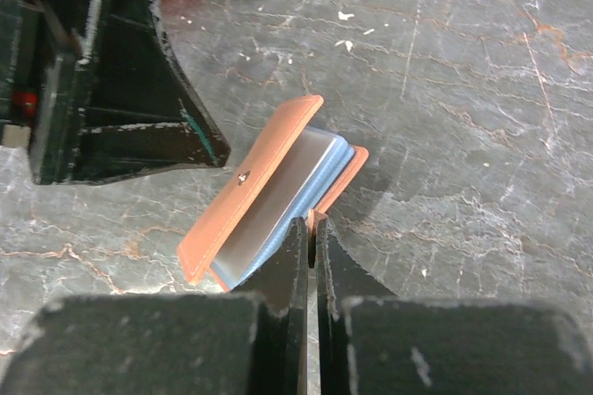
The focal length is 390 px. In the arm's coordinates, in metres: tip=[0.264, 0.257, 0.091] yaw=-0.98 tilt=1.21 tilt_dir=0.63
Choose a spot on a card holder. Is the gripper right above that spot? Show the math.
Card holder: at (210, 232)
Where the gripper would land: (331, 255)
Gap right in the picture: about -0.052 m
Gap up in the picture: about 0.003 m
Picture right, in the arm's axes = (cos(yaw), sin(yaw)) = (cos(-0.98), sin(-0.98)) = (0.557, -0.830)
Picture up, in the arm's axes = (-sin(yaw), cos(yaw)) = (0.830, 0.557)
Move = gap right * picture right + gap up * picture up = -0.052 * (0.557, -0.830) + 0.003 * (0.830, 0.557) = (-0.026, 0.045) m
Goal = tip + move = (0.264, 0.257) + (-0.026, 0.045) = (0.238, 0.302) m
Distance to move = sqrt((-0.026)^2 + 0.045^2) = 0.052 m
Lined up (within 0.02 m)? 0.052 >= 0.02, so no
